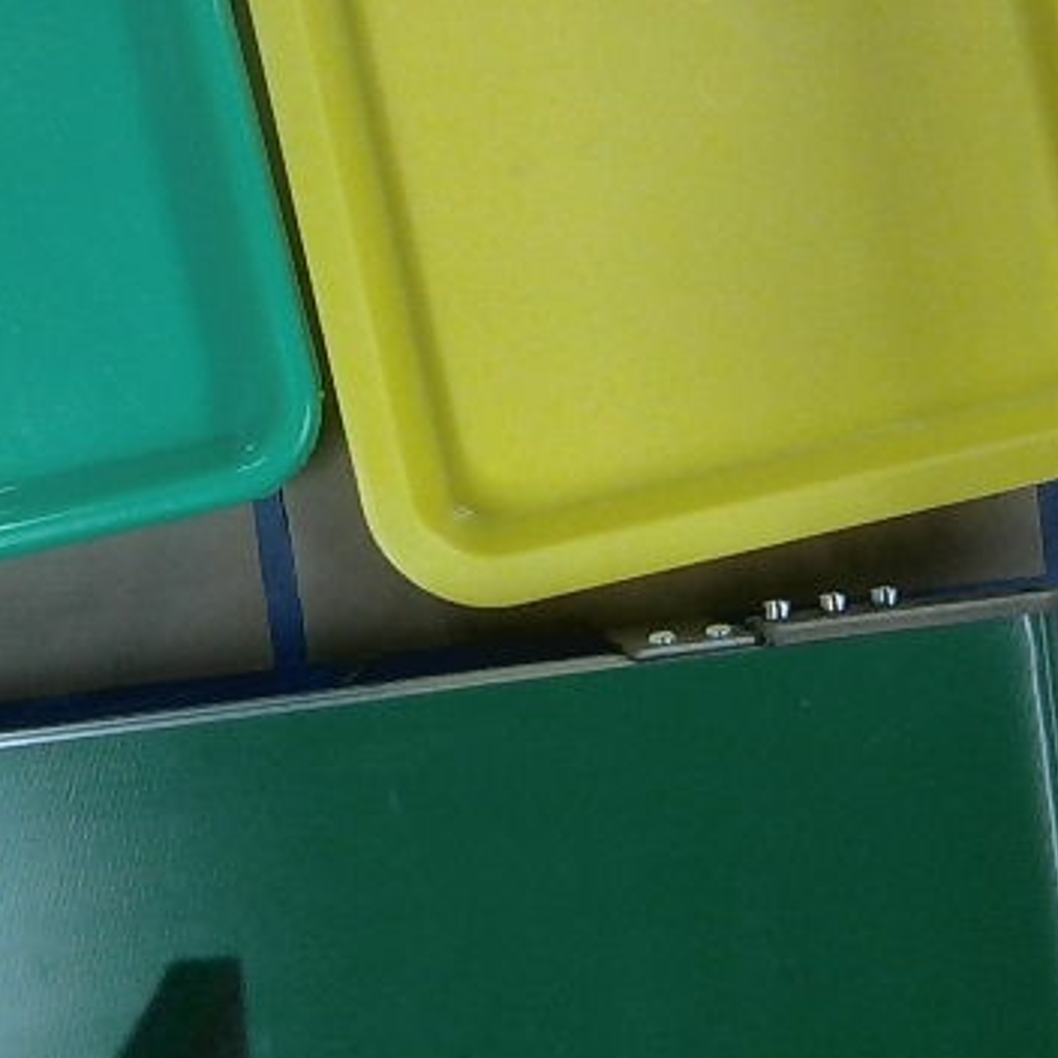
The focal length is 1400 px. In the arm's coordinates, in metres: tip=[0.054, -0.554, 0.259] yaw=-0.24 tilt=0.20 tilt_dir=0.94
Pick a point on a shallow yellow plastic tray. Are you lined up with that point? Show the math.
Shallow yellow plastic tray: at (746, 118)
Spot straight below the gripper: (548, 767)
Error right in the picture ≈ 0.066 m
Error up in the picture ≈ 0.185 m
Picture right, in the arm's axes = (cos(yaw), sin(yaw)) = (cos(-0.24), sin(-0.24)) = (0.971, -0.238)
Picture up, in the arm's axes = (-sin(yaw), cos(yaw)) = (0.238, 0.971)
Move = error right × picture right + error up × picture up = 0.066 × (0.971, -0.238) + 0.185 × (0.238, 0.971) = (0.108, 0.164) m
Target = tip + move = (0.054, -0.554) + (0.108, 0.164) = (0.162, -0.390) m
Length of the move = √(0.108² + 0.164²) = 0.196 m
Lined up (within 0.02 m)? 0.196 ≥ 0.02, so no
